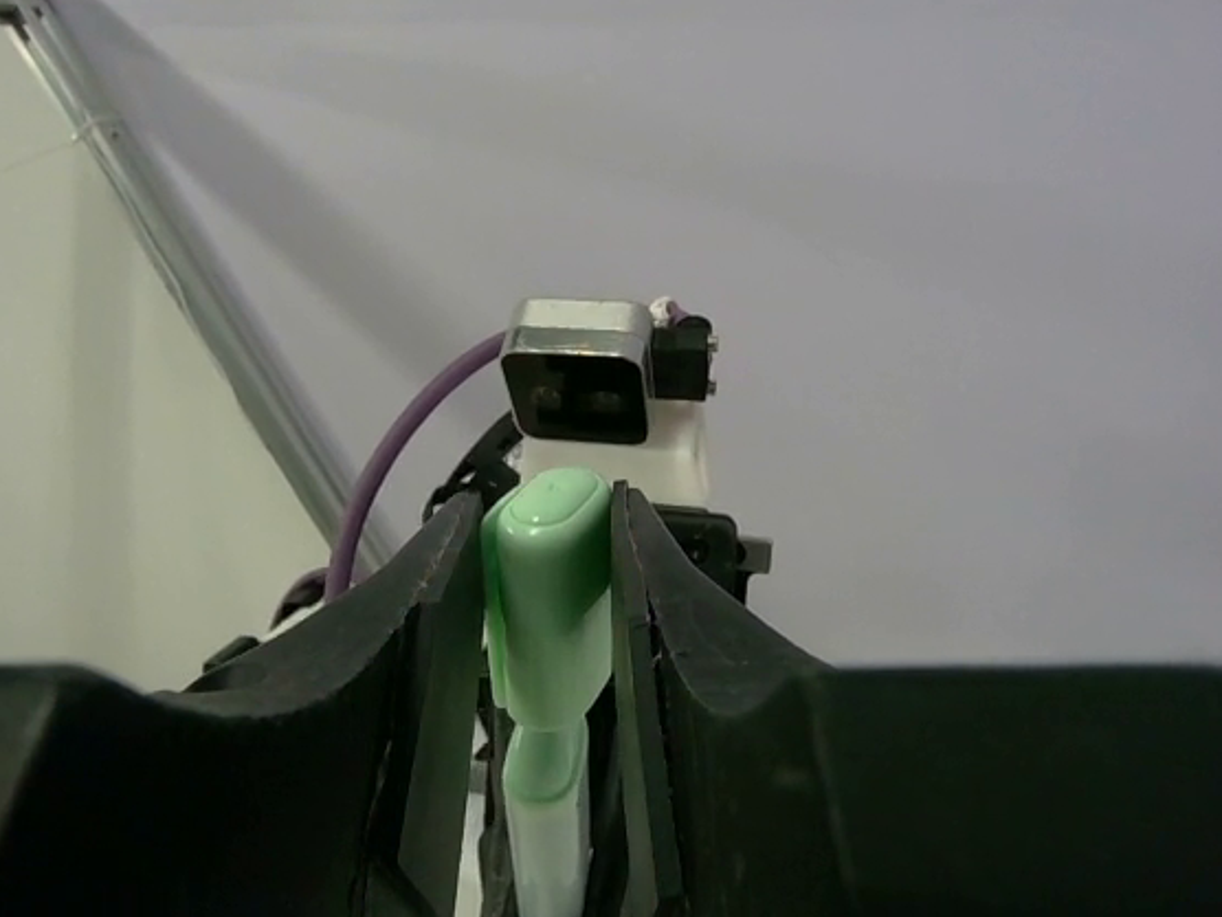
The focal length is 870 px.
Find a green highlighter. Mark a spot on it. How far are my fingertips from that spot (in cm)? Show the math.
Where the fingertips would meet: pixel (549, 510), depth ≈ 14.9 cm
Green highlighter: pixel (548, 533), depth ≈ 12.9 cm
Forward = object depth − fingertip depth = 12.9 − 14.9 = -2.0 cm
Right of the fingertips ≈ 0.0 cm
Down from the fingertips ≈ 0.1 cm
Distance = √(forward² + right² + down²) = √((-2.0)² + 0.0² + 0.1²) = 2.0 cm
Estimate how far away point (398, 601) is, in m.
0.095
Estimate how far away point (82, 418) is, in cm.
83.0
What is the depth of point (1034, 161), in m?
0.522
